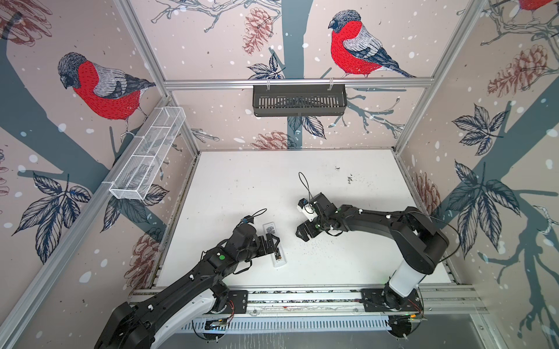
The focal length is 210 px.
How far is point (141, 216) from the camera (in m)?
0.835
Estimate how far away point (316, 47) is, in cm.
88.6
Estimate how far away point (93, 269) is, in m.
0.619
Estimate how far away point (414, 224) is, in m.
0.529
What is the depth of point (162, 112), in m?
0.924
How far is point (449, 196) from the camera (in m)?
0.868
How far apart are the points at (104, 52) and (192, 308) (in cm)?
83.5
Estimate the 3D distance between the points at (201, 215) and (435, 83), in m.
1.221
